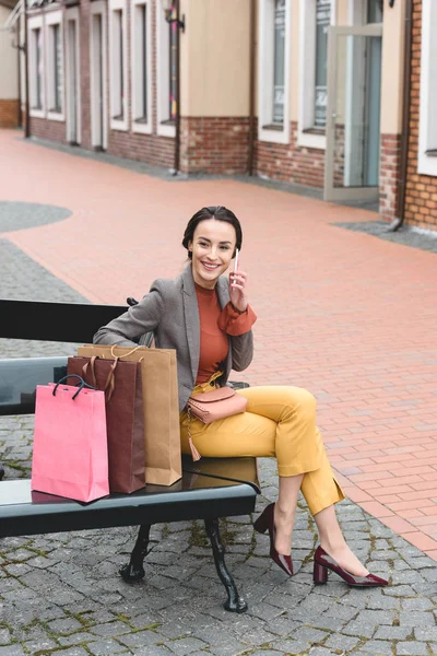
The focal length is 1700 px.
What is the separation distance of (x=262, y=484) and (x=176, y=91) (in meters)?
24.1

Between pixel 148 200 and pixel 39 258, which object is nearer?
pixel 39 258

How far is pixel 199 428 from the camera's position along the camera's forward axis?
19.8 ft

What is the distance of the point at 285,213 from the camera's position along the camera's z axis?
23256 millimetres

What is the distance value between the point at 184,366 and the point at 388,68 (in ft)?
48.7

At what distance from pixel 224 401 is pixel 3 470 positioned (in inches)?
69.6

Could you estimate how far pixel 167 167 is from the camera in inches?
1328

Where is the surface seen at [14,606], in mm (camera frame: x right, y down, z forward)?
(-682, 930, 5694)

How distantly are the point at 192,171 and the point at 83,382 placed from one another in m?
26.0

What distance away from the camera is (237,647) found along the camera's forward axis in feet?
17.2

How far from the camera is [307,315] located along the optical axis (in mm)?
13386

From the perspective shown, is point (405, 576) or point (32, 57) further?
point (32, 57)

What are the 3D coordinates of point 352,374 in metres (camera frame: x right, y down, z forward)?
(0.83, 0.29, 10.57)

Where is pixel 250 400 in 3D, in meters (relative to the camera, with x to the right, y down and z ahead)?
(0.12, 0.26, 6.11)

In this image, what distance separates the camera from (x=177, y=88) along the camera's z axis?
3100 centimetres

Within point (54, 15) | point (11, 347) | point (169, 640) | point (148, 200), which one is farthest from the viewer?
point (54, 15)

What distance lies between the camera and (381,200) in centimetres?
2120

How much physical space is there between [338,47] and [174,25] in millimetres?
9705

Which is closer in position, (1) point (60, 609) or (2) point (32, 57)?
(1) point (60, 609)

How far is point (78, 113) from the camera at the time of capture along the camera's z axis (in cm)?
4533

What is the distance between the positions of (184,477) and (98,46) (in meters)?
36.8

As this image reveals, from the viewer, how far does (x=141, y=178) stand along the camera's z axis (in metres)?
31.3

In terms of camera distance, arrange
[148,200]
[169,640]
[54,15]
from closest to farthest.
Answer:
[169,640] < [148,200] < [54,15]
